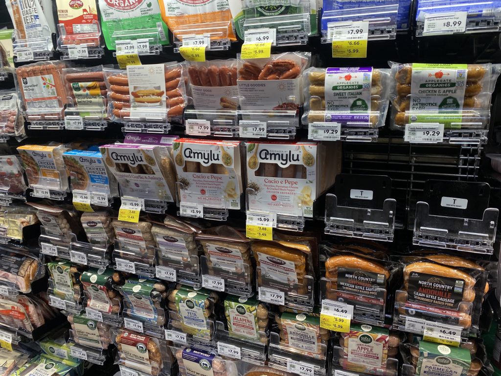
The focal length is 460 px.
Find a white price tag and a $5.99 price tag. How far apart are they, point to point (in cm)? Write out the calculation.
White price tag: pixel (444, 23), depth ≈ 81.4 cm
$5.99 price tag: pixel (349, 39), depth ≈ 86.9 cm
Difference in the image plane ≈ 15.7 cm
Depth difference = 86.9 - 81.4 = 5.5 cm
Straight-line distance = sqrt(difference in the image plane^2 + depth difference^2) = sqrt(15.7^2 + 5.5^2) = 16.6 cm
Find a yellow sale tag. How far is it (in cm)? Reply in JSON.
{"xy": [256, 50], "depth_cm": 92.5}
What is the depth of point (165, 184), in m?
1.132
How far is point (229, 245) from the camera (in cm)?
113.0
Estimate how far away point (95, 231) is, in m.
1.316
